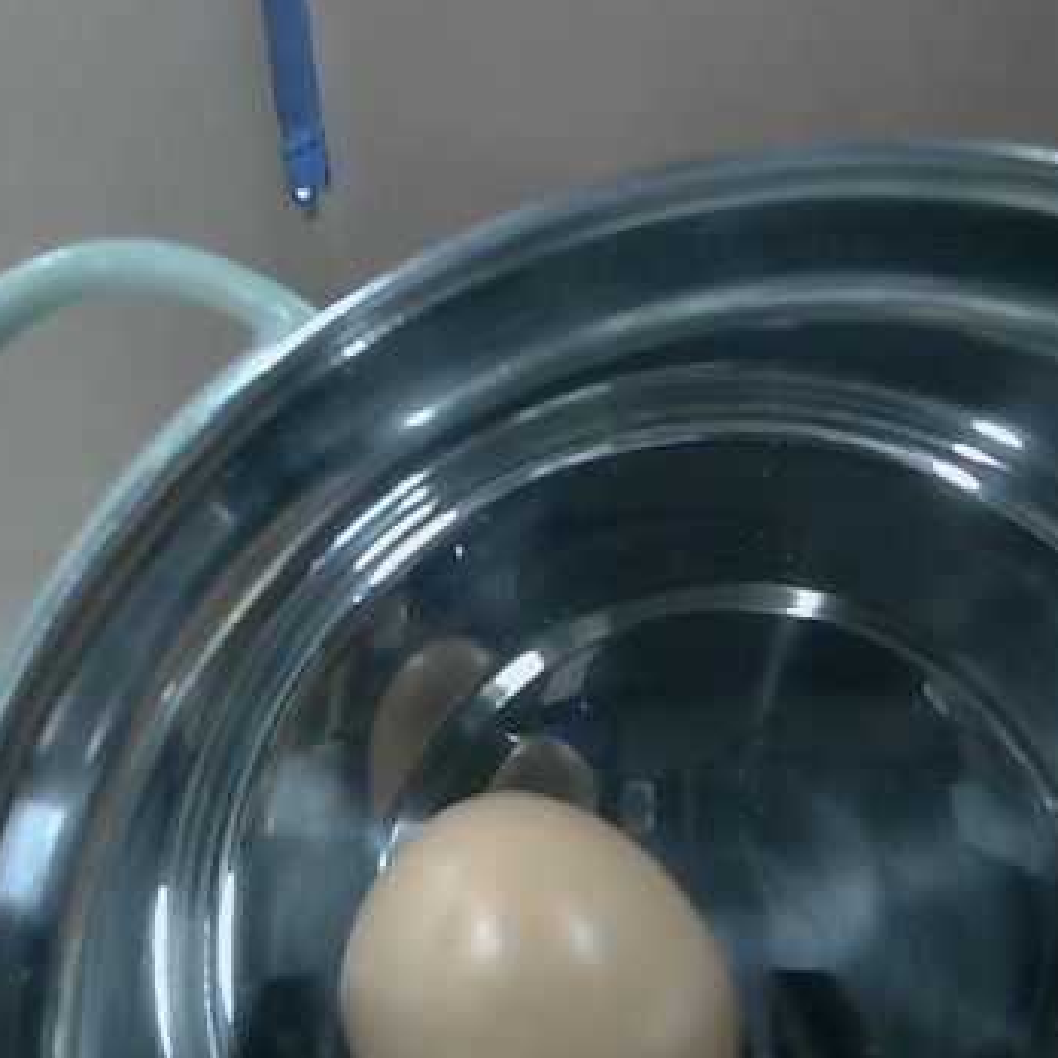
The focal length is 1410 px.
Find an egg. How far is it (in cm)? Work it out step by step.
Location: (539, 1007)
Endpoints: (345, 1035), (743, 1035)
Size in pixels = 743 - 345 = 398 px
True size ≈ 4.7 cm
Distance from the camera = focal length · true size / size in pixels = 1410 · 4.7 / 398 = 16.7 cm
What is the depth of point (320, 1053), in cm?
14.6
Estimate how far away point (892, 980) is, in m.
0.26
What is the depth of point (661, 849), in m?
0.27
